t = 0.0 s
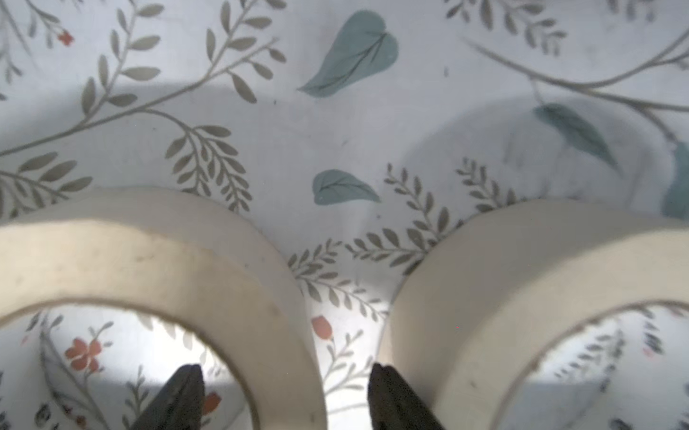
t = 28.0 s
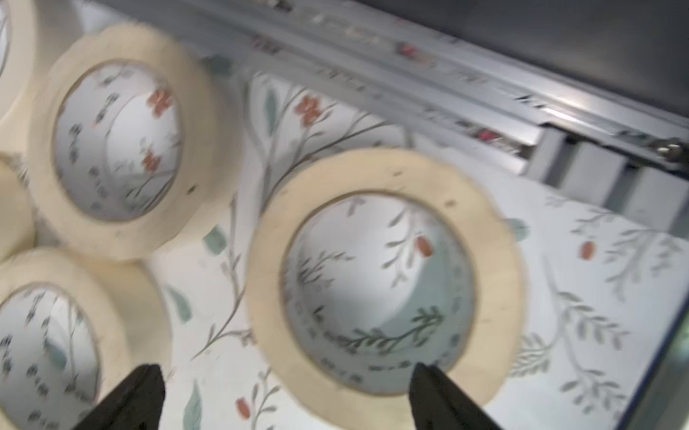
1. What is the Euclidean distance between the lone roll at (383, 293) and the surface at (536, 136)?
The estimated distance from the surface at (536, 136) to the lone roll at (383, 293) is 11.8 cm.
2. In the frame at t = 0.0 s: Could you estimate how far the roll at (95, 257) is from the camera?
Seen from the camera, the roll at (95, 257) lies at a depth of 6.0 cm.
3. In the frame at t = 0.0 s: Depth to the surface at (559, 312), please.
The surface at (559, 312) appears at a camera distance of 8.8 cm.
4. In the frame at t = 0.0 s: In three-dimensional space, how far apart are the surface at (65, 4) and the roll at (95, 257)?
Measured point to point, the surface at (65, 4) and the roll at (95, 257) are 7.2 cm apart.
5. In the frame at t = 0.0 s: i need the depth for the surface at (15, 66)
The camera sees the surface at (15, 66) at a depth of 7.7 cm.
